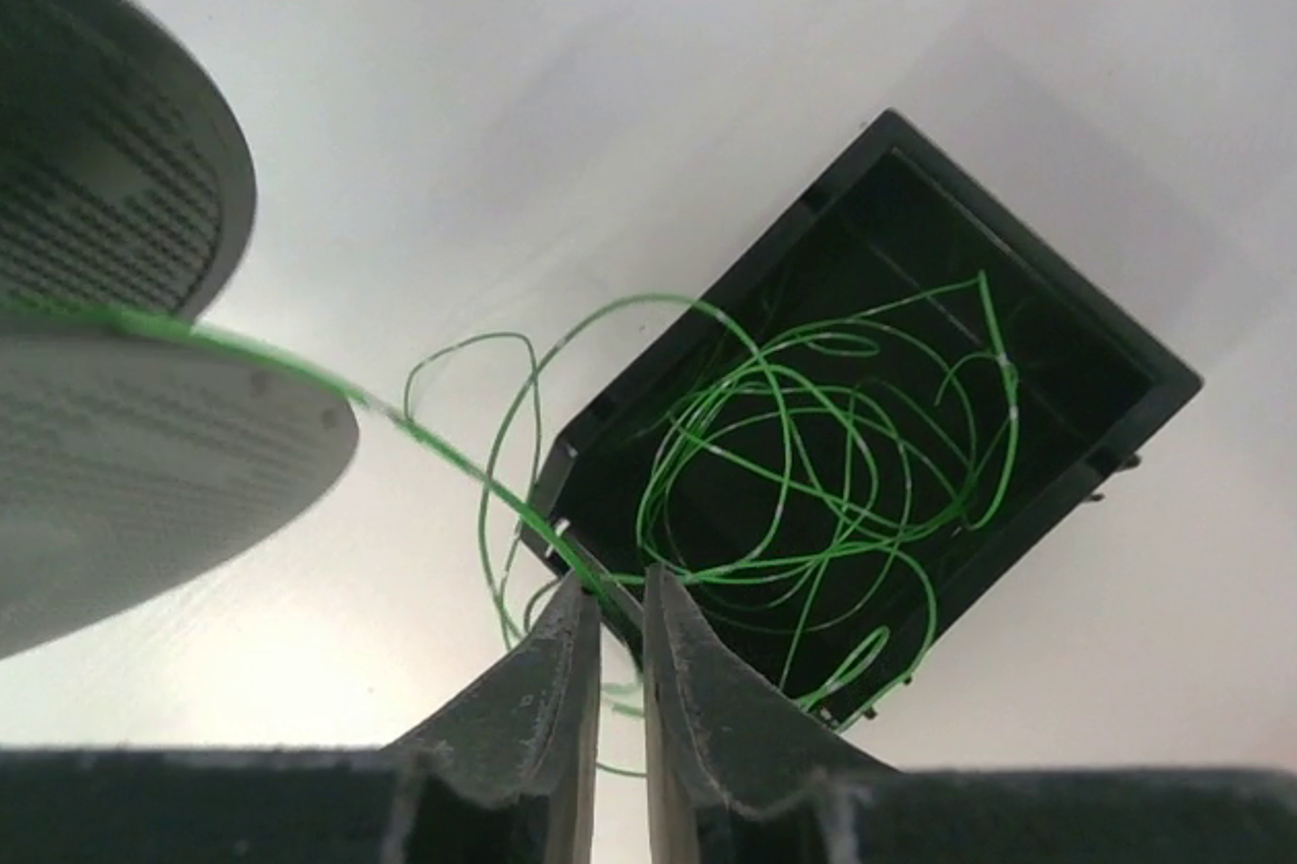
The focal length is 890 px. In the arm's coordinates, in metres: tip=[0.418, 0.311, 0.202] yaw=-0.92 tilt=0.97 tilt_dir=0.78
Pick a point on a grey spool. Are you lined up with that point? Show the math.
Grey spool: pixel (19, 454)
Going straight down, the gripper lands at: (717, 563)
Error right in the image ≈ -0.080 m
Error up in the image ≈ 0.020 m
Image right, in the arm's axes = (cos(yaw), sin(yaw)) = (cos(-0.92), sin(-0.92)) = (0.606, -0.796)
Image up, in the arm's axes = (-sin(yaw), cos(yaw)) = (0.796, 0.606)
Move = error right × image right + error up × image up = -0.080 × (0.606, -0.796) + 0.020 × (0.796, 0.606) = (-0.033, 0.076) m
Target = tip + move = (0.418, 0.311) + (-0.033, 0.076) = (0.385, 0.387) m
Distance to move = √((-0.033)² + 0.076²) = 0.083 m
Lined up (within 0.02 m)? 0.083 ≥ 0.02, so no
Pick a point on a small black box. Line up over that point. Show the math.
Small black box: pixel (1100, 351)
Going straight down, the gripper lands at: (717, 563)
Error right in the image ≈ 0.115 m
Error up in the image ≈ 0.062 m
Image right, in the arm's axes = (cos(yaw), sin(yaw)) = (cos(-0.92), sin(-0.92)) = (0.606, -0.796)
Image up, in the arm's axes = (-sin(yaw), cos(yaw)) = (0.796, 0.606)
Move = error right × image right + error up × image up = 0.115 × (0.606, -0.796) + 0.062 × (0.796, 0.606) = (0.119, -0.054) m
Target = tip + move = (0.418, 0.311) + (0.119, -0.054) = (0.537, 0.257) m
Distance to move = √(0.119² + (-0.054)²) = 0.131 m
Lined up before moving (within 0.02 m)? 0.131 ≥ 0.02, so no
